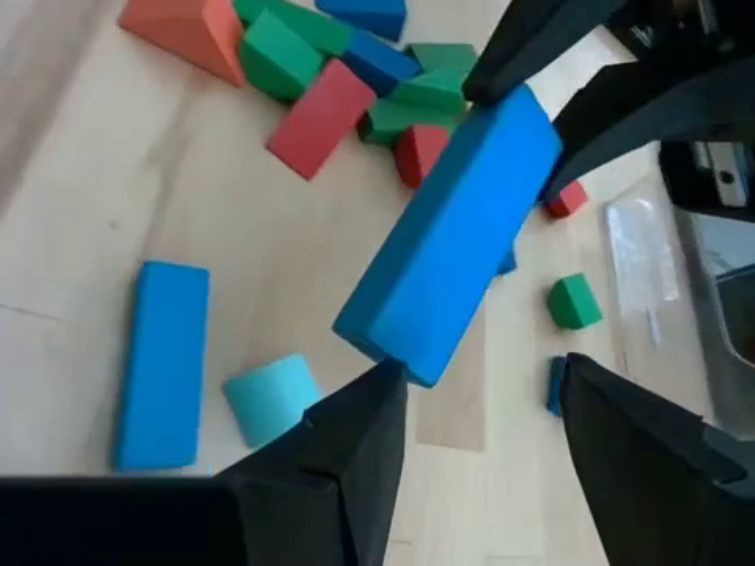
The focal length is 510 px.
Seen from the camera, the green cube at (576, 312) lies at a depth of 35.4 centimetres.
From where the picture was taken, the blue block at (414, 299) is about 11.0 centimetres away.
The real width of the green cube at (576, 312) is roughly 3.3 centimetres.
